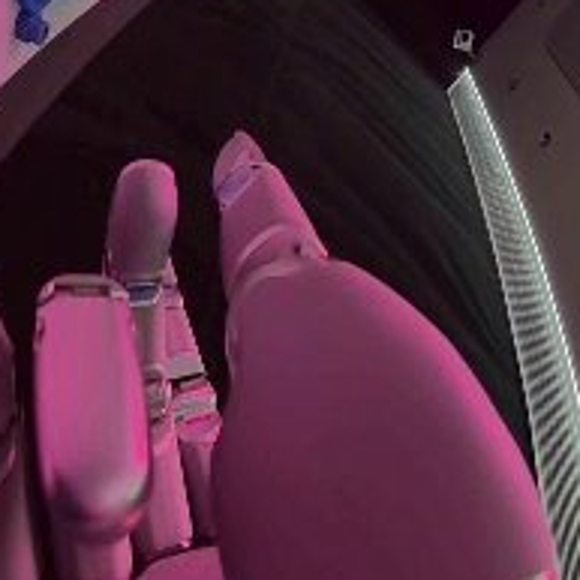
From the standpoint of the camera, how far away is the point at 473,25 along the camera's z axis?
8.892ft

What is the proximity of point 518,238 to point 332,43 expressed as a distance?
4.216ft

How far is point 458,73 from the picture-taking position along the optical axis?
2.912m

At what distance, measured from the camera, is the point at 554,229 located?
72.66 inches

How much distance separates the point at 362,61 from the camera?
196.3cm

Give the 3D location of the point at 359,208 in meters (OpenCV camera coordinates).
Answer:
(0.231, -0.215, 1.327)

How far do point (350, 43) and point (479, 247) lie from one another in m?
1.087

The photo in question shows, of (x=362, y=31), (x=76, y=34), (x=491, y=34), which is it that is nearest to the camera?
(x=76, y=34)

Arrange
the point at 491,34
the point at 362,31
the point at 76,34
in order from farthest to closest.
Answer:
1. the point at 491,34
2. the point at 362,31
3. the point at 76,34

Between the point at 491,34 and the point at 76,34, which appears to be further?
the point at 491,34

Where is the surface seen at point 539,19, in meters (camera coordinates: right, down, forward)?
(1.780, -1.528, 2.338)

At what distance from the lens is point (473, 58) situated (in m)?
2.832

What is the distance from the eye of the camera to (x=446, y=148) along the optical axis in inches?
91.26

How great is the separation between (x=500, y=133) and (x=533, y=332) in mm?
1168

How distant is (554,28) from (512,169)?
93.4 centimetres

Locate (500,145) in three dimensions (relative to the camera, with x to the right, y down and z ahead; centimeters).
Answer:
(135.6, -74.3, 236.0)

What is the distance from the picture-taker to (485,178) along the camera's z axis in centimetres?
238.6

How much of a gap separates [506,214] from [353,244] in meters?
1.444

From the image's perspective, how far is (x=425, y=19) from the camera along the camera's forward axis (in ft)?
8.830

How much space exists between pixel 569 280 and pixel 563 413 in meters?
0.519

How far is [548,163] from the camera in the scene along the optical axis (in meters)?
1.997

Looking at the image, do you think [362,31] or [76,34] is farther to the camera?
[362,31]
